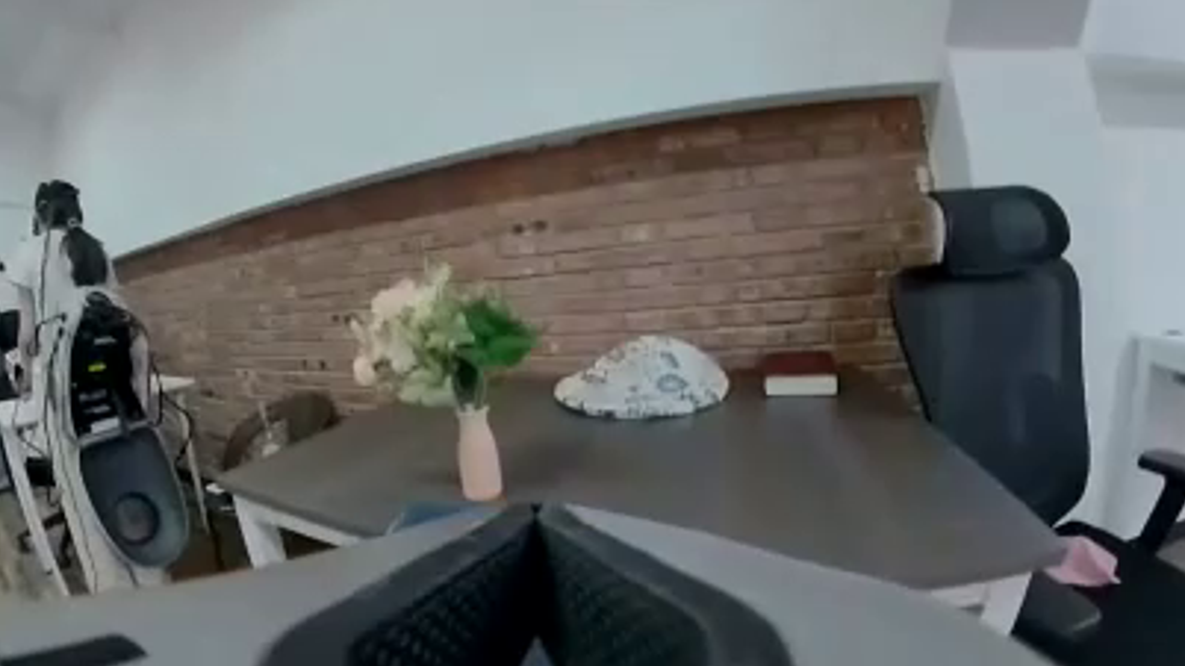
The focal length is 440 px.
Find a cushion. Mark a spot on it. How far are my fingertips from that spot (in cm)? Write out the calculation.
Where the fingertips would meet: pixel (508, 498), depth ≈ 10.7 cm
Cushion: pixel (644, 375), depth ≈ 110.3 cm
Ahead = object depth - fingertip depth = 110.3 - 10.7 = 99.6 cm
Right of the fingertips ≈ 28.1 cm
Down from the fingertips ≈ 16.7 cm
Distance = √(ahead² + right² + down²) = √(99.6² + 28.1² + 16.7²) = 104.8 cm
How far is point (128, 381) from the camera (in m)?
1.104
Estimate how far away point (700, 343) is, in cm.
114.3
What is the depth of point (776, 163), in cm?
103.8
